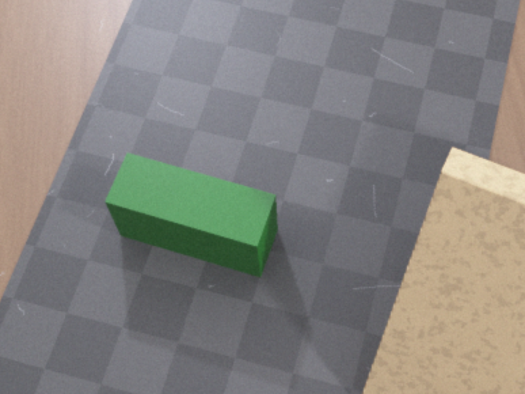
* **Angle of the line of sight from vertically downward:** 26 degrees
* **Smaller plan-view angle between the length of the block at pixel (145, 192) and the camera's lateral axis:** 19 degrees
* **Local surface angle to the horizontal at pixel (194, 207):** 0 degrees
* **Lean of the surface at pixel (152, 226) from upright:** 0 degrees
